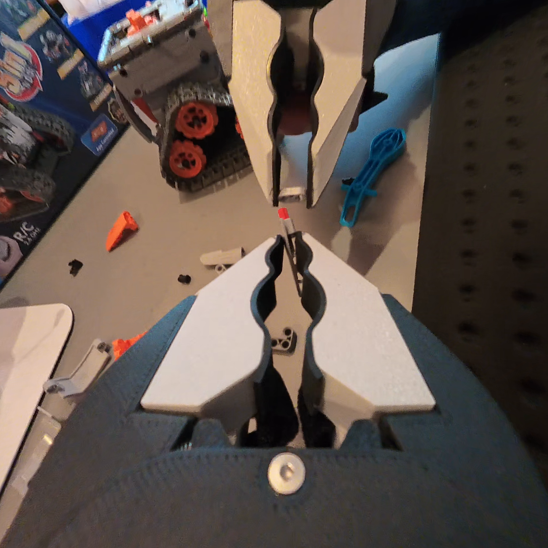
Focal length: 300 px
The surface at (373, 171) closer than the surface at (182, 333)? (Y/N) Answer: N.
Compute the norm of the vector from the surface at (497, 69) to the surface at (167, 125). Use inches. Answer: My estimate is 10.3 in.
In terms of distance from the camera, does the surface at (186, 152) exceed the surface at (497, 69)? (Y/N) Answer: Y.
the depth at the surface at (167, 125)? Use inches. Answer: Close to 9.9 in.
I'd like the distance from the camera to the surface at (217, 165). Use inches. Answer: 12.0 in, roughly.
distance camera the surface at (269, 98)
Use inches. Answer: 5.6 in or so.
